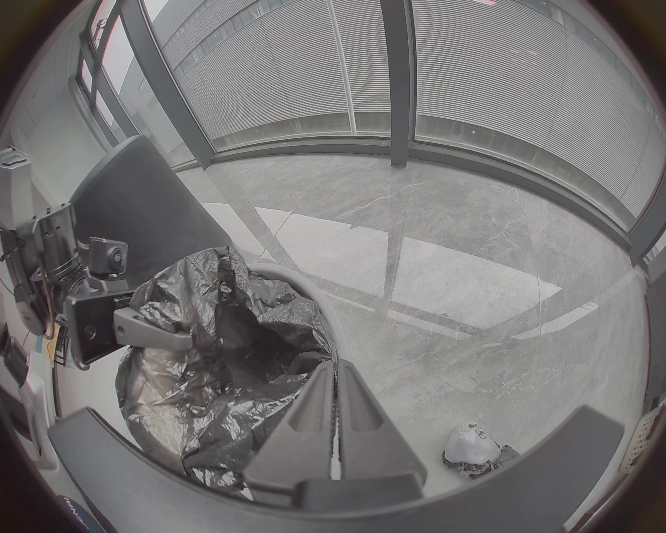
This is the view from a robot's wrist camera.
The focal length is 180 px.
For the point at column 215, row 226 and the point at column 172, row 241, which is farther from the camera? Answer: The point at column 215, row 226 is farther.
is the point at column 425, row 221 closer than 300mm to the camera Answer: Nope.
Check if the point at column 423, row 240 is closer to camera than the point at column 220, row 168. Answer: Yep.
